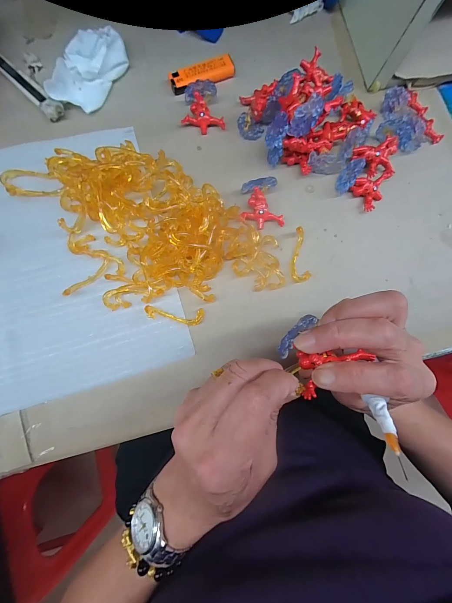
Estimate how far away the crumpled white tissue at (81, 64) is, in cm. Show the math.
Endpoints: (111, 26), (59, 101)
Actual span ~ 10.5 cm
Apparent span = sqrt((111 - 59)**2 + (101 - 26)**2) = 91 px
Focal length ~ 250 px
Distance from the camera = focal length * actual span / apparent span = 250 * 10.5 / 91 = 28.8 cm
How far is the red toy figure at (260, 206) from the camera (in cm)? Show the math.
Endpoints: (261, 177), (261, 229)
Actual span ~ 5.7 cm
Apparent span = 229 - 177 = 52 px
Distance from the camera = focal length * actual span / apparent span = 250 * 5.7 / 52 = 27.4 cm
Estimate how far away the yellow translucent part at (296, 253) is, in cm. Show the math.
Endpoints: (296, 227), (305, 281)
Actual span ~ 5.9 cm
Apparent span = sqrt((305 - 296)**2 + (281 - 227)**2) = 55 px
Distance from the camera = focal length * actual span / apparent span = 250 * 5.9 / 55 = 26.8 cm
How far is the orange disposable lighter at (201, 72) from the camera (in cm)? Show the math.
Endpoints: (170, 85), (234, 64)
Actual span ~ 8.2 cm
Apparent span = sqrt((234 - 170)**2 + (85 - 64)**2) = 67 px
Distance from the camera = focal length * actual span / apparent span = 250 * 8.2 / 67 = 30.6 cm
